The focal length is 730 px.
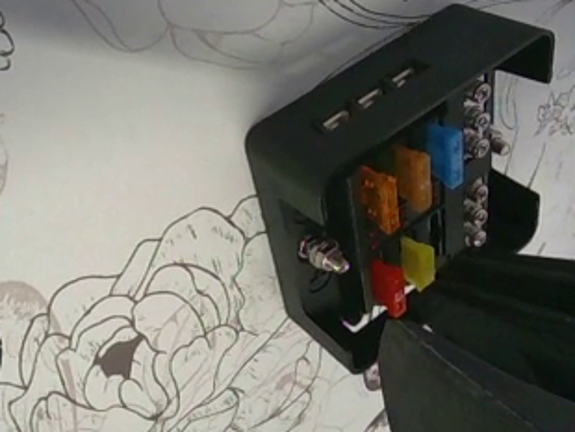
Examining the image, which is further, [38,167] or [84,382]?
[84,382]

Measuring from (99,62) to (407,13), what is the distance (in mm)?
101

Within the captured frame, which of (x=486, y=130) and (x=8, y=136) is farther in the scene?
(x=486, y=130)

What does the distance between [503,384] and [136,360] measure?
13.7cm

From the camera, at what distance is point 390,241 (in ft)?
0.744

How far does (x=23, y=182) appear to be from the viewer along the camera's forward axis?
16.5cm

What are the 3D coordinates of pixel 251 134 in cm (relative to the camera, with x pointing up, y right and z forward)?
(2.3, -1.0, 20.4)

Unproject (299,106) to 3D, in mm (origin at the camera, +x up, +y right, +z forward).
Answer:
(30, 3, 206)

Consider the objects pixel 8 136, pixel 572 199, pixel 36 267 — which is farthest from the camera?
pixel 572 199

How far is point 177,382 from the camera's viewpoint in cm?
23.4

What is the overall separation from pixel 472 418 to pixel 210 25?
116 millimetres

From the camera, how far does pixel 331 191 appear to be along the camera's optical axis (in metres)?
0.208

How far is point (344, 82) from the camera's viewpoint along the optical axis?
0.211m

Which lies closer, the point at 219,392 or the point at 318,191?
the point at 318,191

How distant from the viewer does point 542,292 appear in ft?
0.699

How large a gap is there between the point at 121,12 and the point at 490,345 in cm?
13.2

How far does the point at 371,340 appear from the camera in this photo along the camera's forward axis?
24.5 cm

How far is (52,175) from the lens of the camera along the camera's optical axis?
17.0 cm

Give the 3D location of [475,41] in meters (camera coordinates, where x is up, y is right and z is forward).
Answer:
(0.049, 0.053, 0.216)

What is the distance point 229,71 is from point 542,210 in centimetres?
20.0

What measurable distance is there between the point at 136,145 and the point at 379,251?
8.4 cm

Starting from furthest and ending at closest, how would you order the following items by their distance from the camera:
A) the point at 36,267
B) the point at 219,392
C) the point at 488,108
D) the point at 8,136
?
the point at 219,392
the point at 488,108
the point at 36,267
the point at 8,136

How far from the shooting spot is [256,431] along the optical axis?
0.278 meters
